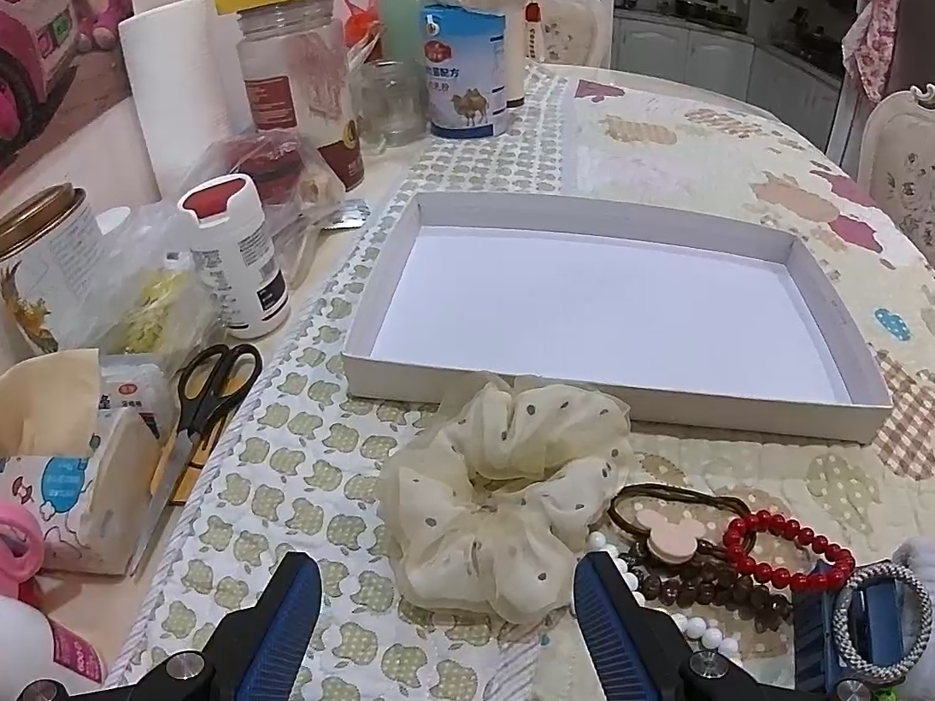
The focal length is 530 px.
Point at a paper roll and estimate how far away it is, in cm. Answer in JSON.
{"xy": [174, 93], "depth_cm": 33.8}
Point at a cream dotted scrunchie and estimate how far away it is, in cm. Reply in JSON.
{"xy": [499, 495], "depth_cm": 22.4}
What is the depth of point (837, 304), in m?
0.305
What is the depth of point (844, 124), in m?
1.443
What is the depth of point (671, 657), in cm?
7.7
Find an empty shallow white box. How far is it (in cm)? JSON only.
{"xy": [602, 311], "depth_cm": 34.1}
